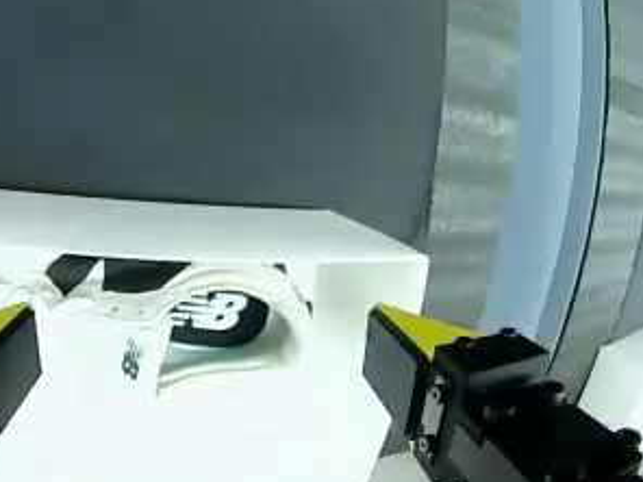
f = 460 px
Report the depth value at the point at (446, 420). Answer in centimeters.
The camera is 8.1 centimeters from the point at (446, 420).
I want to know how far the point at (574, 168) is from the camera. Answer in centimeters.
The camera is 67.0 centimeters from the point at (574, 168).
Report the depth value at the point at (11, 480). Answer in centimeters.
The point at (11, 480) sits about 33.4 centimeters away.
Which has the larger depth value, the point at (296, 18) or the point at (16, 181)?
The point at (296, 18) is more distant.
